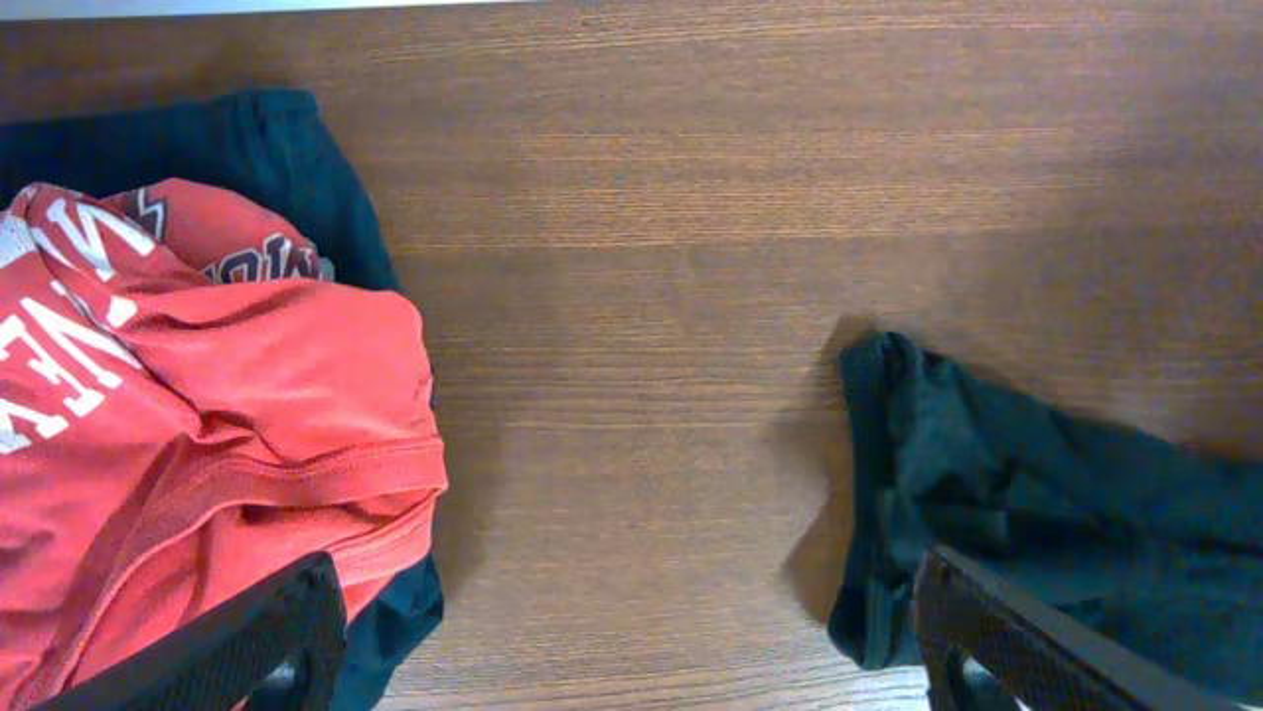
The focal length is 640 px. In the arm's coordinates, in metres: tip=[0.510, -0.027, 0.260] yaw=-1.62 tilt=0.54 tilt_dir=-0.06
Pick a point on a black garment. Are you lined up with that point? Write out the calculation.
Black garment: at (247, 145)
Where the gripper would land: (629, 456)
Error right in the image ≈ -0.197 m
Error up in the image ≈ 0.159 m
Image right, in the arm's axes = (cos(yaw), sin(yaw)) = (cos(-1.62), sin(-1.62)) = (-0.049, -0.999)
Image up, in the arm's axes = (-sin(yaw), cos(yaw)) = (0.999, -0.049)
Move = error right × image right + error up × image up = -0.197 × (-0.049, -0.999) + 0.159 × (0.999, -0.049) = (0.168, 0.189) m
Goal = tip + move = (0.510, -0.027) + (0.168, 0.189) = (0.678, 0.162) m
Distance to move = √(0.168² + 0.189²) = 0.253 m
Lined up (within 0.02 m)? 0.253 ≥ 0.02, so no
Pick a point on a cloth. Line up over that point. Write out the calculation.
Cloth: at (1102, 514)
Where the gripper would land: (629, 456)
Error right in the image ≈ 0.257 m
Error up in the image ≈ -0.027 m
Image right, in the arm's axes = (cos(yaw), sin(yaw)) = (cos(-1.62), sin(-1.62)) = (-0.049, -0.999)
Image up, in the arm's axes = (-sin(yaw), cos(yaw)) = (0.999, -0.049)
Move = error right × image right + error up × image up = 0.257 × (-0.049, -0.999) + (-0.027) × (0.999, -0.049) = (-0.040, -0.255) m
Goal = tip + move = (0.510, -0.027) + (-0.040, -0.255) = (0.470, -0.282) m
Distance to move = √((-0.040)² + (-0.255)²) = 0.258 m
Lined up already (within 0.02 m)? 0.258 ≥ 0.02, so no
